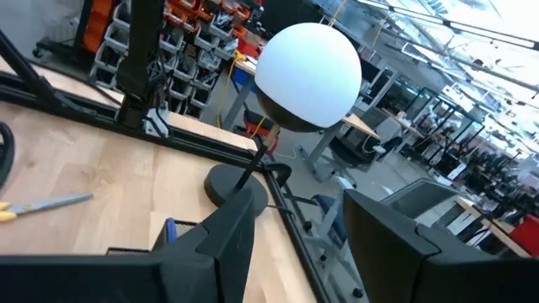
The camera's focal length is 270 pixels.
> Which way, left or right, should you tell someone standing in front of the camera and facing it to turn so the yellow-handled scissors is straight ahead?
right
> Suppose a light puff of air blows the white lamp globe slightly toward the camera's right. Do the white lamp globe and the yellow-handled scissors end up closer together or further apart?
further apart
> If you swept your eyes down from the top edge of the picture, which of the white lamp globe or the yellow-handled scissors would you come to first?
the white lamp globe
